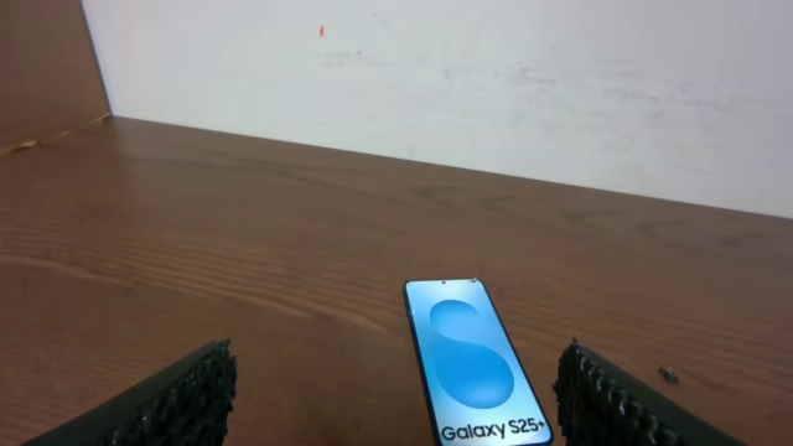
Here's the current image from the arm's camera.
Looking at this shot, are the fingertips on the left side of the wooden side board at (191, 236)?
No
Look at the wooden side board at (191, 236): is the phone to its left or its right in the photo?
Right
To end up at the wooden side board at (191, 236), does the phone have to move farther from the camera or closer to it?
Farther
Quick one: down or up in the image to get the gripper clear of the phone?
Up
